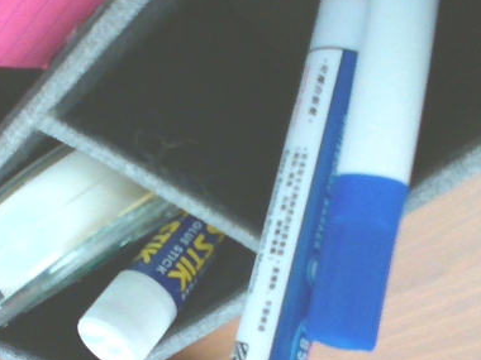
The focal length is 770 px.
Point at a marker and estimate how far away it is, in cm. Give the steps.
Pixel: (381, 126)
Endpoints: (345, 121), (417, 134)
Span in pixels = √((417 - 345)² + (134 - 121)²) = 73 px
True span ≈ 1.4 cm
Depth = focal length · true span / span in pixels = 770 · 1.4 / 73 = 14.8 cm
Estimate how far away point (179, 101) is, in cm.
17.8
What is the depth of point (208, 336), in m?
0.305
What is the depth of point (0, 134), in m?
0.156
